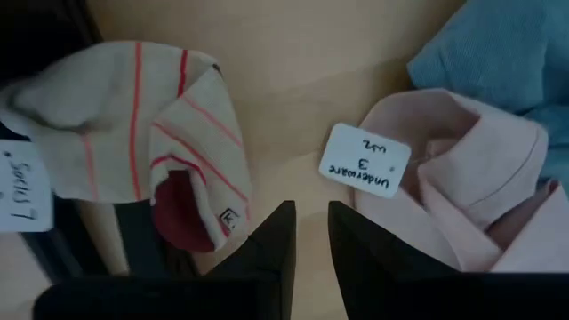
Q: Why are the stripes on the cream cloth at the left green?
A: The stripes on that cloth are red, not green.
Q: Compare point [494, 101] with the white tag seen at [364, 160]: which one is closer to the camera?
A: Point [494, 101]
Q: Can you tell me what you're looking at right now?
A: I see folded or bunched-up pieces of fabric and handwritten white labels on a light brown surface, with my dark gripper at the bottom.
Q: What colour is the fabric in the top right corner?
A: Teal blue
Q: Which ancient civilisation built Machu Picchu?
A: The Inca
